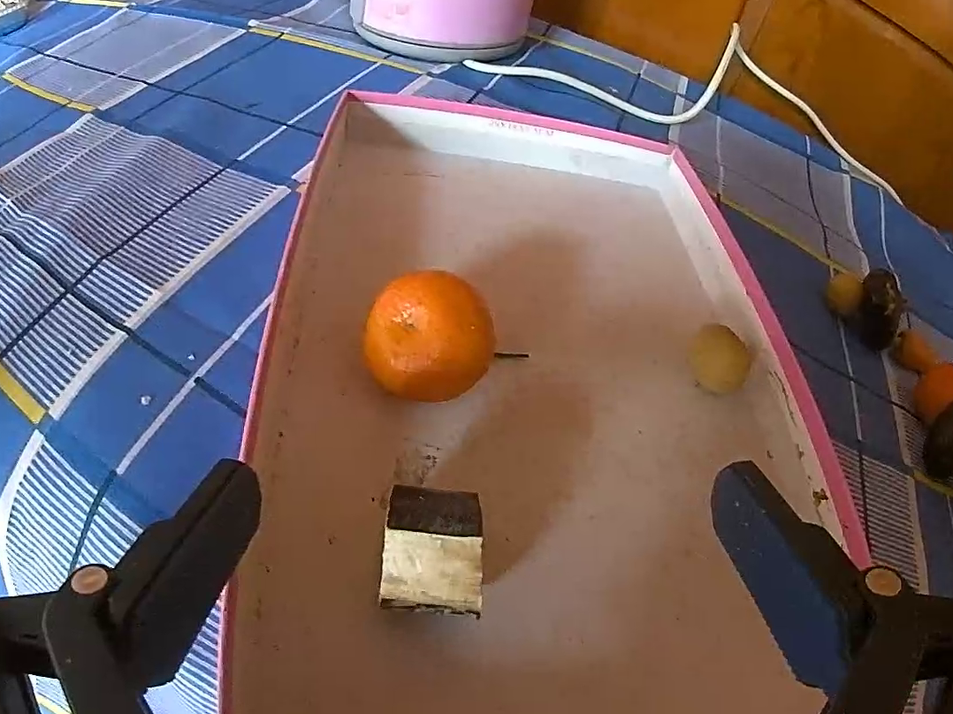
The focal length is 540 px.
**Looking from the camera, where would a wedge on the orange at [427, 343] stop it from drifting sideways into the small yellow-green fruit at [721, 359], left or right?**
right

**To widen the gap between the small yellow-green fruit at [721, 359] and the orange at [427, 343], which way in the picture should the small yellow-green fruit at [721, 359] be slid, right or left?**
right

